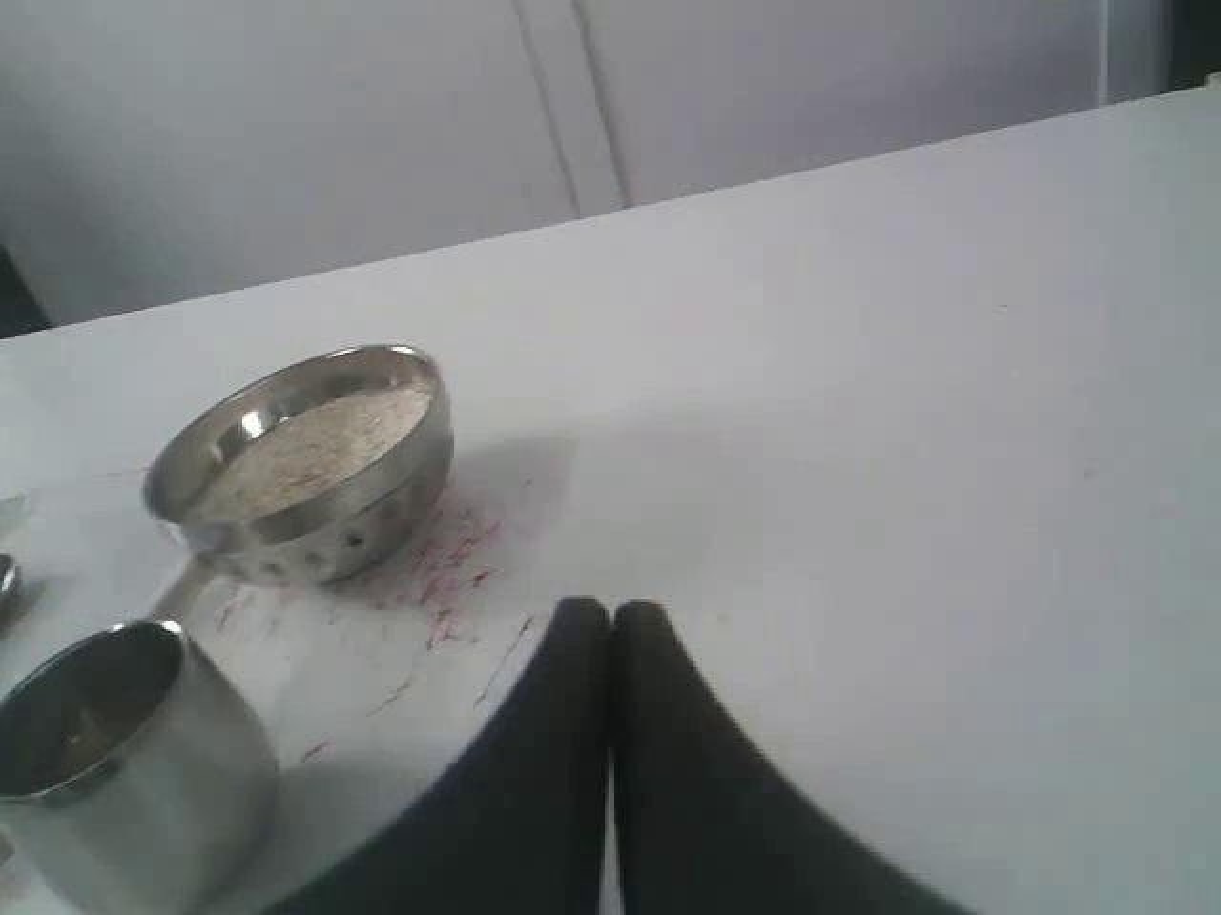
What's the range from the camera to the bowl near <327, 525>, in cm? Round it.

39

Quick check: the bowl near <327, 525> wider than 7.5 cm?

Yes.

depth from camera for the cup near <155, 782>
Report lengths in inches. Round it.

11

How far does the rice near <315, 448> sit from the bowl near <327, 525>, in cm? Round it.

7

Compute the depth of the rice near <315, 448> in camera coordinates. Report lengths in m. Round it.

0.45

